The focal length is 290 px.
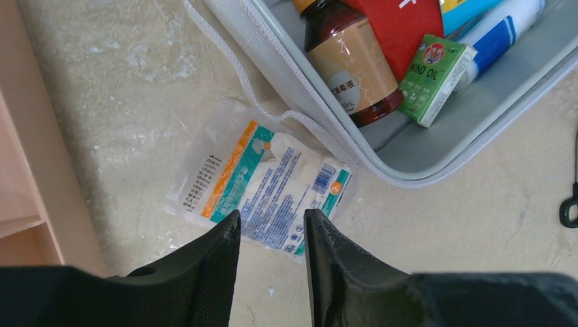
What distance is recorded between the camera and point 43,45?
0.611 ft

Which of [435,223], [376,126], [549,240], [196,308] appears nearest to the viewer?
[196,308]

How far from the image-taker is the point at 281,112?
22.3 cm

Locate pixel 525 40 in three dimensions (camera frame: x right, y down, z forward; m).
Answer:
(0.164, -0.089, 0.204)

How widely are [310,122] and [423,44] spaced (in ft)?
0.35

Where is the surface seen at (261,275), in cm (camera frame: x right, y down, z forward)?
(-2.7, 9.1, 24.5)

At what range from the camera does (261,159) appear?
22.6cm

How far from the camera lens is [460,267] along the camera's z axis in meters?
0.29

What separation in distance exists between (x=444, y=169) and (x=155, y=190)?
19.6 cm

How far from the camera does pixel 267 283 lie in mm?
247

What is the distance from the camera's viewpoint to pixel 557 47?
0.18 metres

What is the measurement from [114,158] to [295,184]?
0.433ft

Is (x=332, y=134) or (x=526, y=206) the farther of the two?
(x=526, y=206)

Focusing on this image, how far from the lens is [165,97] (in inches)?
8.13

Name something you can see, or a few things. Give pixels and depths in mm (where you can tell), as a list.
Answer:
- flat sealed packet (266,184): 228 mm
- brown glass bottle (351,65)
- red pouch (402,27): 208 mm
- green Wind Oil box (436,78): 195 mm

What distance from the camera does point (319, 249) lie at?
102 mm

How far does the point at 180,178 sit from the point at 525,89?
0.766 feet

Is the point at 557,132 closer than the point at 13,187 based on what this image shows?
No
